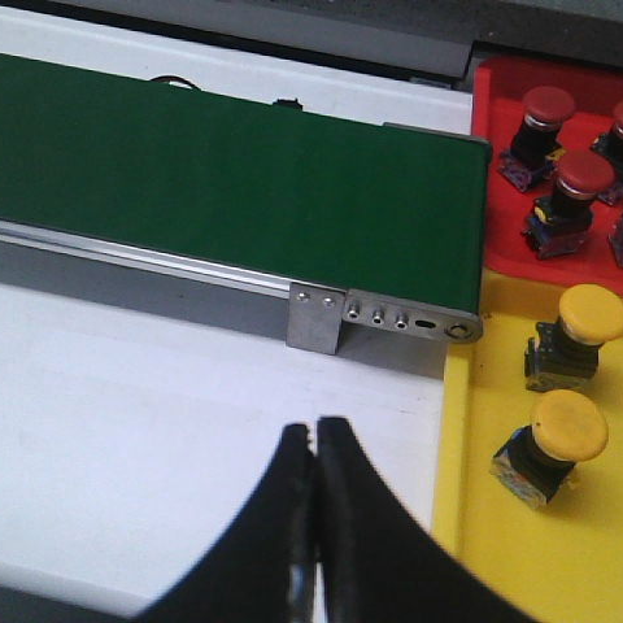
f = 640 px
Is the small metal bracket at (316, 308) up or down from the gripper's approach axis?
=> down
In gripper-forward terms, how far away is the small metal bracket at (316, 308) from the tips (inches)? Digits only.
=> 10.3
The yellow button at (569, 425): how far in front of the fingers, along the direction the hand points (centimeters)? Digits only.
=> 18.1
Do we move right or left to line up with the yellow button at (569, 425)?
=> right
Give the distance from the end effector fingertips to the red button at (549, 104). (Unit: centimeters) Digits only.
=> 42.7
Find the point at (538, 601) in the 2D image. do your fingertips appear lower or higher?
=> Higher.
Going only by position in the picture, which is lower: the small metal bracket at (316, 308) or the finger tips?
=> The finger tips.
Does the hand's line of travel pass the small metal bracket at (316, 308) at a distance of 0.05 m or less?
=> No.
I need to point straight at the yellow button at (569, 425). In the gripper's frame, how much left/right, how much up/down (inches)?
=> right by 4.9, down by 4.0
